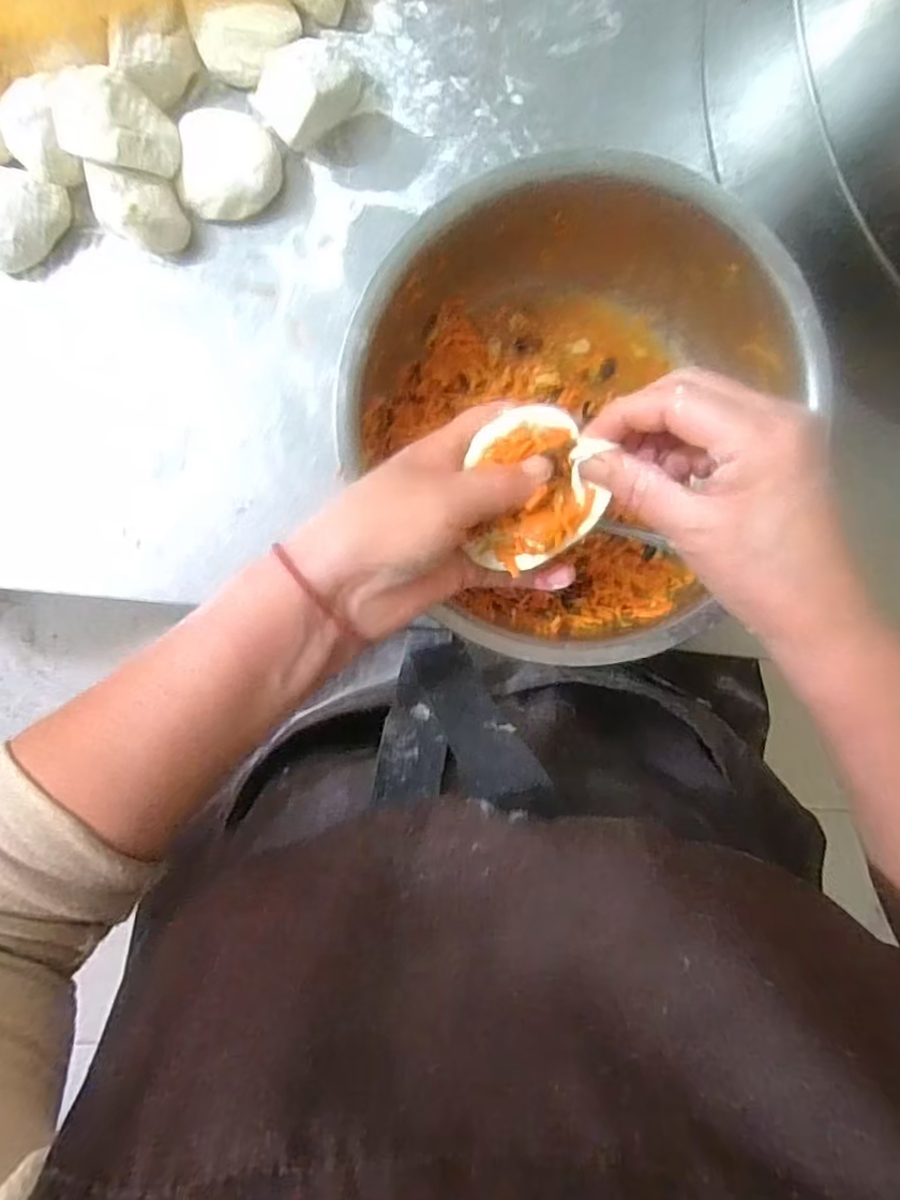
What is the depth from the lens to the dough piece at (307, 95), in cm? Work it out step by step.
Edges: (266, 125), (349, 55)
Actual size across the view ≈ 6.0 cm
Size in the image = √((349 − 266)² + (125 − 55)²) = 109 px
Focal length ≈ 660 px
Depth = focal length × actual size ÷ size in the image = 660 × 6.0 ÷ 109 = 36.3 cm
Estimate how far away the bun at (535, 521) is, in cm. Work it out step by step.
Edges: (535, 403), (534, 570)
Actual size across the view ≈ 7.5 cm
Size in the image = √((535 − 534)² + (570 − 403)²) = 167 px
Depth = focal length × actual size ÷ size in the image = 660 × 7.5 ÷ 167 = 29.6 cm
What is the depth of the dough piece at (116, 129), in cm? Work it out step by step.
Edges: (54, 129), (177, 129)
Actual size across the view ≈ 6.6 cm
Size in the image = 177 − 54 = 123 px
Depth = focal length × actual size ÷ size in the image = 660 × 6.6 ÷ 123 = 35.4 cm
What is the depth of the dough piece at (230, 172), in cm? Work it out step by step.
Edges: (230, 109), (230, 224)
Actual size across the view ≈ 6.5 cm
Size in the image = 224 − 109 = 115 px
Depth = focal length × actual size ÷ size in the image = 660 × 6.5 ÷ 115 = 37.3 cm
